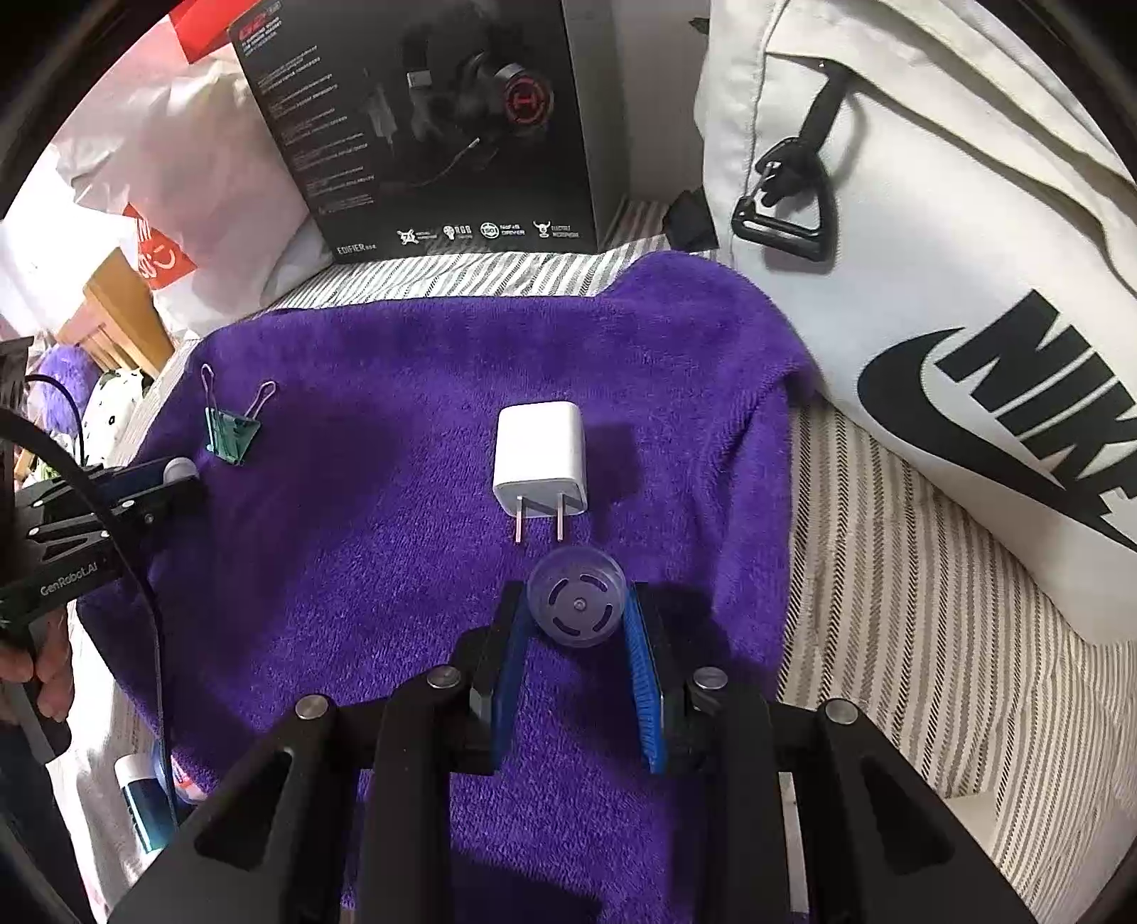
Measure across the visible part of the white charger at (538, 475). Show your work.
Real span ≈ 3.6 cm
Endpoints: (535, 403), (541, 517)
Span in pixels = sqrt((541 - 535)^2 + (517 - 403)^2) = 114 px
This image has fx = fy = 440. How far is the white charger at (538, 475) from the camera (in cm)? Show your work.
Depth = focal length * real span / span in pixels = 440 * 3.6 / 114 = 13.9 cm
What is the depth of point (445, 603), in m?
0.136
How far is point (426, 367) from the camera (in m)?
0.179
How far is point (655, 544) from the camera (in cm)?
13.6
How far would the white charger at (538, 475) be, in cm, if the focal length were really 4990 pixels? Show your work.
Depth = focal length * real span / span in pixels = 4990 * 3.6 / 114 = 157.6 cm
